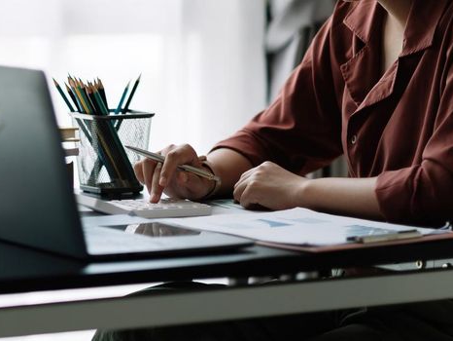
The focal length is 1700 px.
- What is the real-world size of the pen seen at column 179, row 167 at its longest?
- ~0.13 metres
- Could you estimate how far the pen seen at column 179, row 167 is from the camera?
- ~2.29 metres
